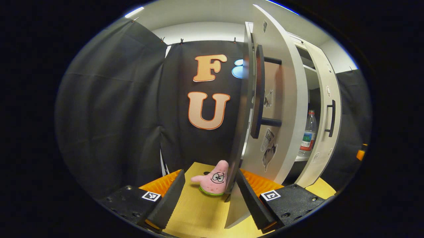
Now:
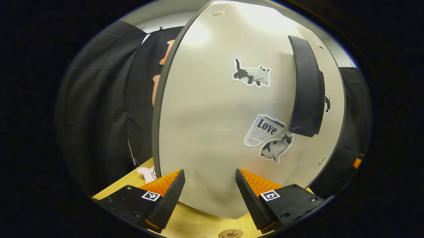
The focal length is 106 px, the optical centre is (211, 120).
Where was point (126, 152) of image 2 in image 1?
[158, 166]
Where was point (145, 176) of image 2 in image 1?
[203, 182]
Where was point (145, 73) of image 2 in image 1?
[176, 88]
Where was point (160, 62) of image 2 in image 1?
[194, 80]
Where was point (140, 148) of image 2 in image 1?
[172, 161]
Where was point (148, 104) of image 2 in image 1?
[181, 118]
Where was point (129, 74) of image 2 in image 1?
[158, 88]
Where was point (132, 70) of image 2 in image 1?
[162, 84]
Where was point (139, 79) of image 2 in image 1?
[171, 94]
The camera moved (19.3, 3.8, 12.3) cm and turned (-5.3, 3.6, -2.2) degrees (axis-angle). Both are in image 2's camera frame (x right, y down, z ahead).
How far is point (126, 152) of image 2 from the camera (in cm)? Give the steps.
Match in image 1: (158, 166)
Lens distortion: too large to triangulate
Depth by eye ≈ 65.5 cm
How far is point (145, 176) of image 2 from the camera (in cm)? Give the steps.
Match in image 1: (203, 182)
Lens distortion: too large to triangulate
Depth by eye ≈ 32.1 cm
